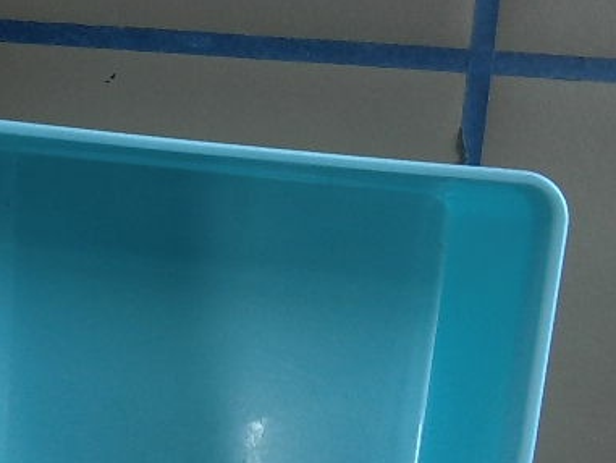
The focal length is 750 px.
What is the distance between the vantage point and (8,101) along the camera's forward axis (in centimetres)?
32.8

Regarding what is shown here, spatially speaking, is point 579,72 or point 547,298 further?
point 579,72

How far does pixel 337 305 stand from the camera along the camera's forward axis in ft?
1.112

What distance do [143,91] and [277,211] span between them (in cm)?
8.1

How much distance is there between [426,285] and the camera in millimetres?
341

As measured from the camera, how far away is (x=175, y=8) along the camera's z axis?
1.077 ft

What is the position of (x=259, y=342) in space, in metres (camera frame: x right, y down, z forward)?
(-0.022, 0.050, 0.339)

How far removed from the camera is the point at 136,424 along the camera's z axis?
0.339 metres

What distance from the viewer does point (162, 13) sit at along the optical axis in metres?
0.328

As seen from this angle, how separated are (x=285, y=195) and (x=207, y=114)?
0.050 m

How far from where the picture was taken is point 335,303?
1.112ft

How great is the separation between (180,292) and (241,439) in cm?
7.4

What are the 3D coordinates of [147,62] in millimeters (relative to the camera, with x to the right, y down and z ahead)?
(-71, -76, 330)

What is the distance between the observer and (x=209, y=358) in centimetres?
33.8

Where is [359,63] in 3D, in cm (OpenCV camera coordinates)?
(2.2, -7.4, 33.4)

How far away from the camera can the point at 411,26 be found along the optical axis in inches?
13.15

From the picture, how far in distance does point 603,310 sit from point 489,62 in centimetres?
12.1

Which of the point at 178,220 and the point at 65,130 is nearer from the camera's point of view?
the point at 65,130

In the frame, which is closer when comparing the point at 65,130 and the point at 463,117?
the point at 65,130

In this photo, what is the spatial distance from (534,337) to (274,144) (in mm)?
143

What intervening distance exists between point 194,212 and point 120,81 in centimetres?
6.8
